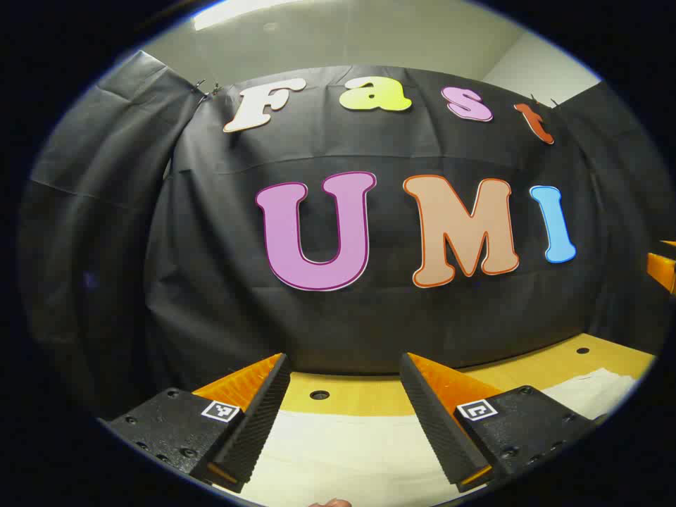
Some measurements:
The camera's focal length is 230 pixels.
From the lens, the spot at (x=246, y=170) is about 57.6 cm away.
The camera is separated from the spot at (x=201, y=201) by 56.9 cm.
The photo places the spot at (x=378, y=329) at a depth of 53.4 cm.
